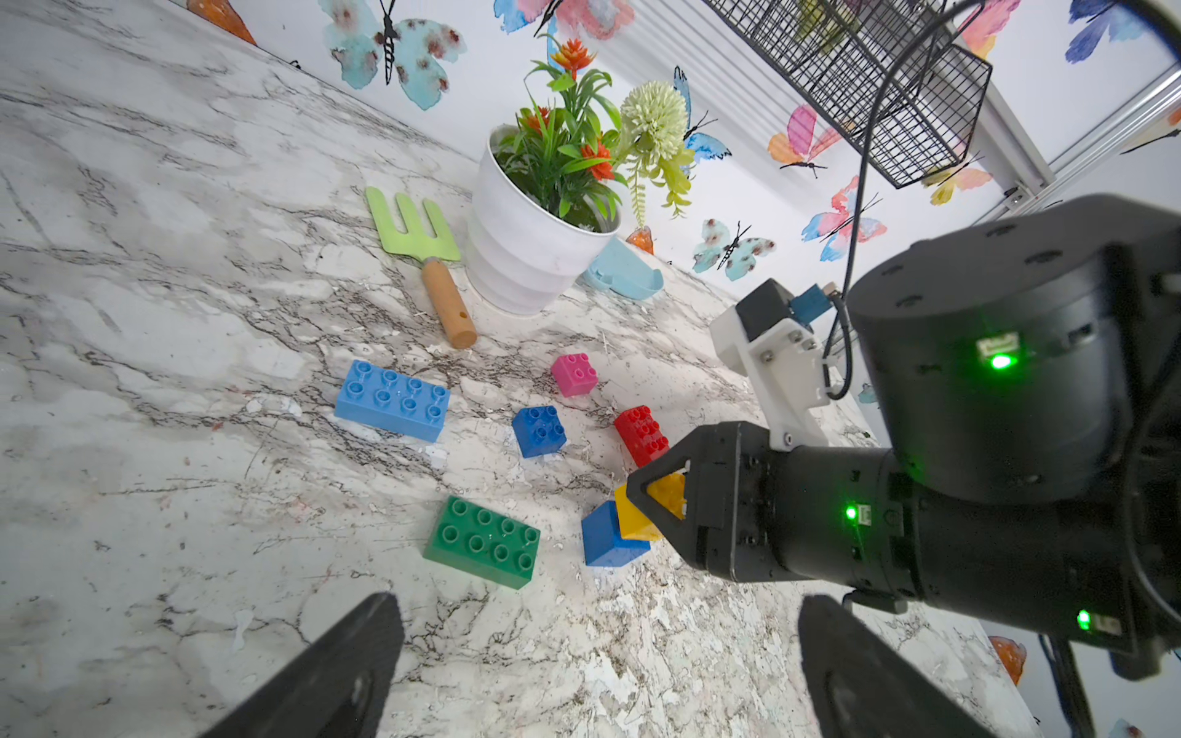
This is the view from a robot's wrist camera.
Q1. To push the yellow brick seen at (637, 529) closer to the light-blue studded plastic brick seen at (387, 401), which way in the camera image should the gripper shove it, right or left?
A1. Left

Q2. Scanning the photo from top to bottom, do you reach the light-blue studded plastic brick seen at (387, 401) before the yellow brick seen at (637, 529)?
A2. Yes

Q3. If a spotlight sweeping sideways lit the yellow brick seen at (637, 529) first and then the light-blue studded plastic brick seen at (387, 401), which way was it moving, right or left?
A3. Left

